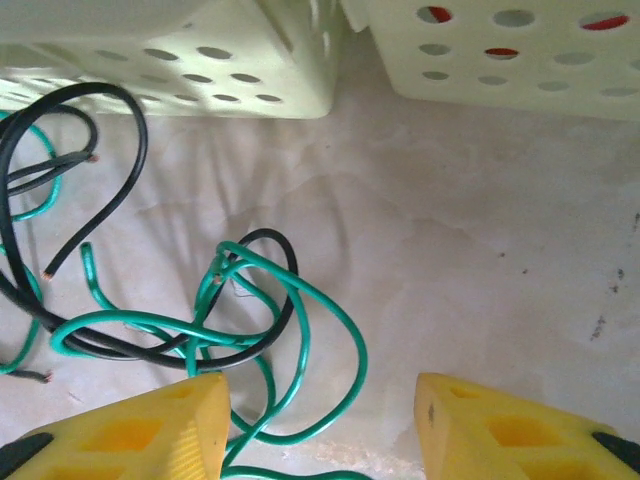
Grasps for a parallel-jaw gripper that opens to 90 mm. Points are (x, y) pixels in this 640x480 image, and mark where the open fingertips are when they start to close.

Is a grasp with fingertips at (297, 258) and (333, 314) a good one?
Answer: No

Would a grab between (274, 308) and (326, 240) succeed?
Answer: Yes

